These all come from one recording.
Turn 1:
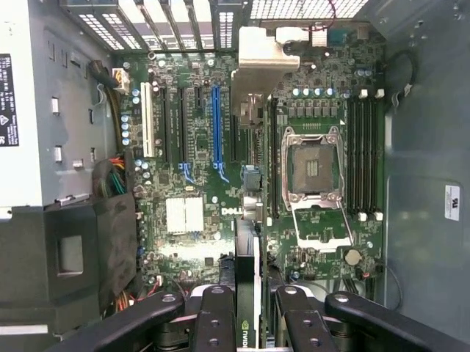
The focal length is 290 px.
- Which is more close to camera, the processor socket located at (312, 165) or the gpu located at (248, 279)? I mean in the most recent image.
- the gpu
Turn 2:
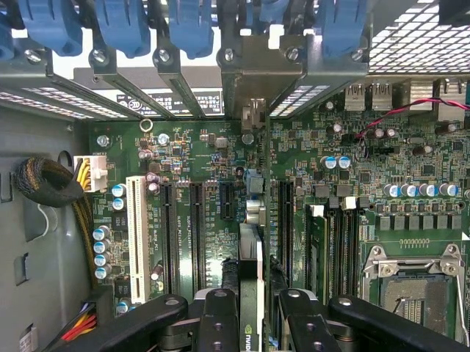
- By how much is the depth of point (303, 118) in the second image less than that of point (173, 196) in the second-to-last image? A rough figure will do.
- 15 cm
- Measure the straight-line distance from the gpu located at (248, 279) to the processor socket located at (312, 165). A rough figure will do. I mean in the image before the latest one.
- 25 cm
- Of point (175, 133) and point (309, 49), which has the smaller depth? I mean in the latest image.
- point (309, 49)
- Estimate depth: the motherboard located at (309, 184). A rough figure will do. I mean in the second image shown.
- 20 cm
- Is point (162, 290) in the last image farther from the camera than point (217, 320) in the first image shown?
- yes
